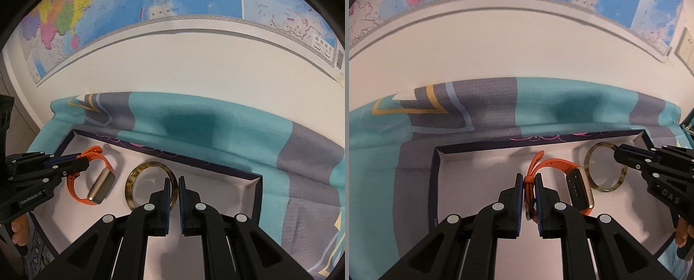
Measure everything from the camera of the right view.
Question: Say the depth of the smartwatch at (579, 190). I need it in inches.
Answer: Close to 4.6 in.

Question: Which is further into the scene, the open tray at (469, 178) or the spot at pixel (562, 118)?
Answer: The spot at pixel (562, 118) is farther.

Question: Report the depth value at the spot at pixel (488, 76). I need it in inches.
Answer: Roughly 7.0 in.

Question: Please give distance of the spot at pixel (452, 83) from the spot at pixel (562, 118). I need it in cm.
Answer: About 17.2 cm.

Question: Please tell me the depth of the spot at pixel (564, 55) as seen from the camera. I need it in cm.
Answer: Depth: 16.9 cm.

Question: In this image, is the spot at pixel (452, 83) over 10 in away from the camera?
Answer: no

